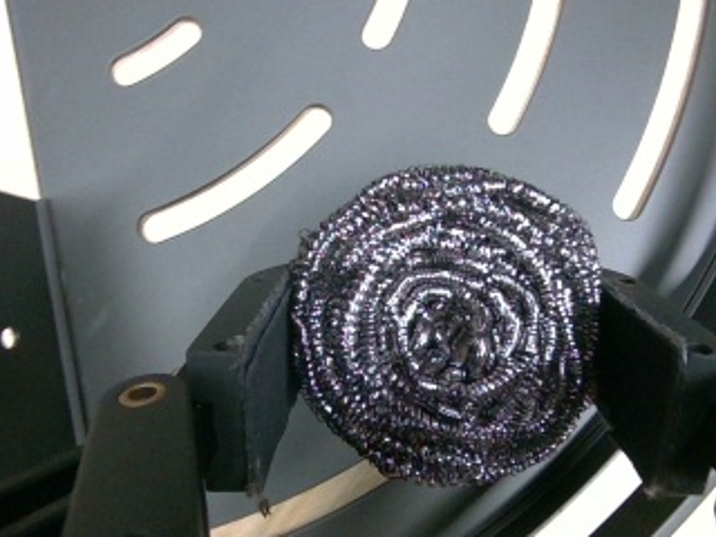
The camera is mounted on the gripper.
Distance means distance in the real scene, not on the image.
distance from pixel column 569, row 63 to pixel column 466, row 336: 9.1 cm
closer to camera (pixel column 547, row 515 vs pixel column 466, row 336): pixel column 466, row 336
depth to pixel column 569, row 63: 12.8 cm
